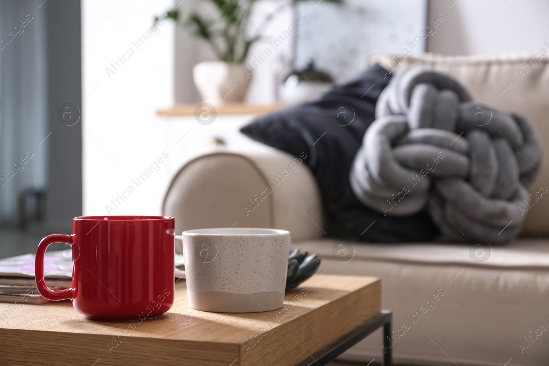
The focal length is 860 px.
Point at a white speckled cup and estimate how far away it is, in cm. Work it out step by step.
Pixel: (236, 268)
Edges: (185, 269), (287, 268)
Apparent size = √((287 - 185)² + (269 - 268)²) = 102 px
True size ≈ 10.9 cm
Distance = focal length · true size / apparent size = 860 · 10.9 / 102 = 91.9 cm
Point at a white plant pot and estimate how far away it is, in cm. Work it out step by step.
Pixel: (221, 82)
Edges: (193, 76), (247, 86)
Apparent size = √((247 - 193)² + (86 - 76)²) = 55 px
True size ≈ 16.7 cm
Distance = focal length · true size / apparent size = 860 · 16.7 / 55 = 261.1 cm
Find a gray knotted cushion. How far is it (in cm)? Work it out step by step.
Pixel: (447, 158)
Edges: (374, 122), (527, 198)
Apparent size = √((527 - 374)² + (198 - 122)²) = 171 px
True size ≈ 30.6 cm
Distance = focal length · true size / apparent size = 860 · 30.6 / 171 = 153.9 cm
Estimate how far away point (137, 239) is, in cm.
90.2
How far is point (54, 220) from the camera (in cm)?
286.2
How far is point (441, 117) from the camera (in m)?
1.580
